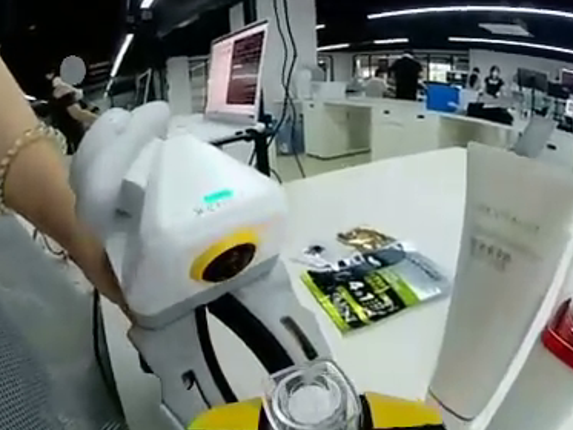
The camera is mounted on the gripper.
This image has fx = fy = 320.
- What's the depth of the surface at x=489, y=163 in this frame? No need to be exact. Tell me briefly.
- 124 mm or so.
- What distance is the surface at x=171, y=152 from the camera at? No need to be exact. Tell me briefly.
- Approximately 111 mm.
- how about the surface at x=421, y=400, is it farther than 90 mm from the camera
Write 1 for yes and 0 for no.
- 1
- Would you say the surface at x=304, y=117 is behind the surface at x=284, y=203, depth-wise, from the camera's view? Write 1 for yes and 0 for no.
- 1
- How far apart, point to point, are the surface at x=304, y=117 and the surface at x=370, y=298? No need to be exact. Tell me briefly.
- Close to 3746 mm.
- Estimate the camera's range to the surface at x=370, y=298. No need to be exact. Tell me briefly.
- Roughly 326 mm from the viewpoint.
